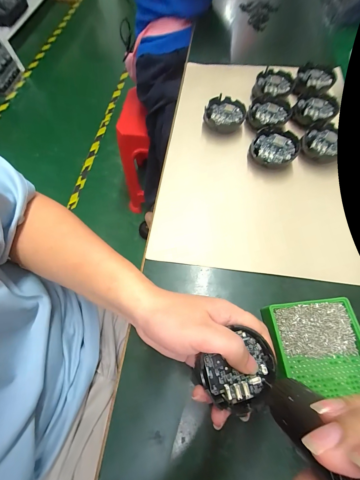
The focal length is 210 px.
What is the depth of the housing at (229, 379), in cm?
19.9
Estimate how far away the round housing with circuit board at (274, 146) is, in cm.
34.5
